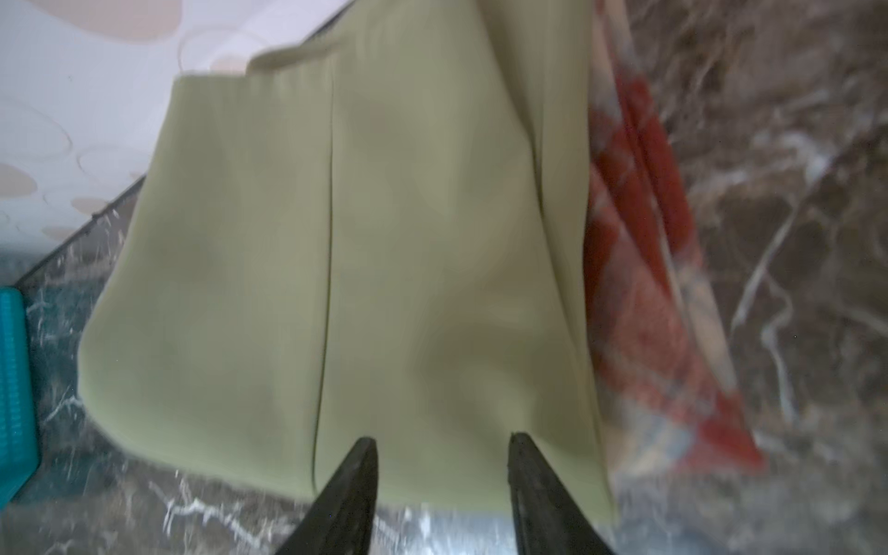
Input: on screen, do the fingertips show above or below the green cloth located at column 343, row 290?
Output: below
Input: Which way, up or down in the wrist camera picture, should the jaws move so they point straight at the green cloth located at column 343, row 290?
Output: up
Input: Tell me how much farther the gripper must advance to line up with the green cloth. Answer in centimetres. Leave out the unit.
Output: 4.9
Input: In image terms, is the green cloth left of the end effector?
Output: yes
